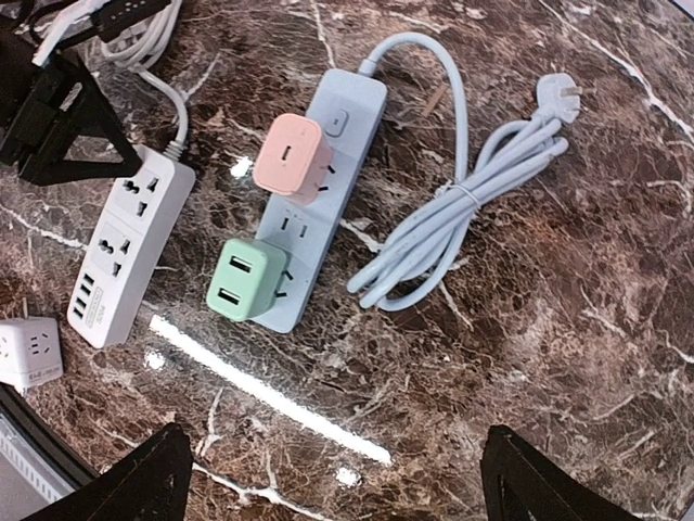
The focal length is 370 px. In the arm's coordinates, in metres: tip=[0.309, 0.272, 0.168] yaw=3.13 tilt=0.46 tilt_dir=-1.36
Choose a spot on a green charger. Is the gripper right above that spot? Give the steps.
Green charger: pixel (252, 266)
Spot straight below the gripper: (364, 339)
Error right in the image: about -0.053 m
Error up in the image: about 0.050 m
Image right, in the arm's axes = (cos(yaw), sin(yaw)) = (cos(3.13), sin(3.13)) = (-1.000, 0.012)
Image up, in the arm's axes = (-sin(yaw), cos(yaw)) = (-0.012, -1.000)
Move = error right * image right + error up * image up = -0.053 * (-1.000, 0.012) + 0.050 * (-0.012, -1.000) = (0.052, -0.051) m
Target = tip + move = (0.309, 0.272) + (0.052, -0.051) = (0.361, 0.221) m
Length of the move = sqrt(0.052^2 + (-0.051)^2) = 0.073 m
Lined up (within 0.02 m)? 0.073 >= 0.02, so no
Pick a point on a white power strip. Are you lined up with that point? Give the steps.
White power strip: pixel (145, 203)
Spot straight below the gripper: (364, 339)
Error right in the image: about -0.151 m
Error up in the image: about 0.094 m
Image right, in the arm's axes = (cos(yaw), sin(yaw)) = (cos(3.13), sin(3.13)) = (-1.000, 0.012)
Image up, in the arm's axes = (-sin(yaw), cos(yaw)) = (-0.012, -1.000)
Move = error right * image right + error up * image up = -0.151 * (-1.000, 0.012) + 0.094 * (-0.012, -1.000) = (0.150, -0.096) m
Target = tip + move = (0.309, 0.272) + (0.150, -0.096) = (0.459, 0.176) m
Length of the move = sqrt(0.150^2 + (-0.096)^2) = 0.178 m
Lined up (within 0.02 m)? 0.178 >= 0.02, so no
